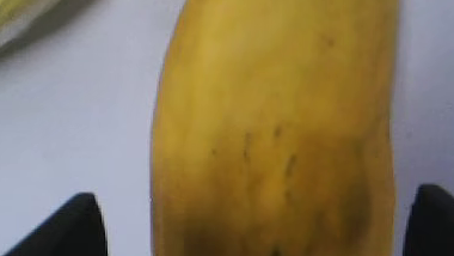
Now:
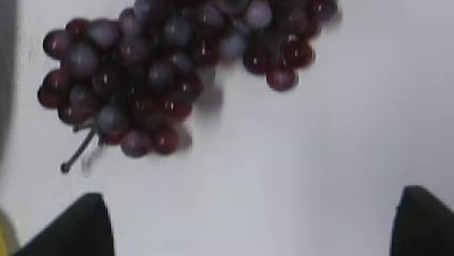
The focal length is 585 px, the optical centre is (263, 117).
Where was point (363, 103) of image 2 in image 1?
out of view
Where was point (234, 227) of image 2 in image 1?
out of view
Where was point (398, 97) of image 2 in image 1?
out of view
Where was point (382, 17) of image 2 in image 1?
out of view
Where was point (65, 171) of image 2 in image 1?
out of view
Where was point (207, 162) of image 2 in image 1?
out of view
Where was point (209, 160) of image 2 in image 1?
out of view
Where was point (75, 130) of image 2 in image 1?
out of view
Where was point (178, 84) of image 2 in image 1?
out of view
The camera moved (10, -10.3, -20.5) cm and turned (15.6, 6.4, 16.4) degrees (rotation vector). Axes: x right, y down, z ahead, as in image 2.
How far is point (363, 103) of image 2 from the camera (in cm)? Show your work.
In image 1: out of view, so can't triangulate
Depth by eye: about 35.4 cm
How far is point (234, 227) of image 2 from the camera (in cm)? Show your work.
In image 1: out of view, so can't triangulate
Depth by eye: about 35.5 cm
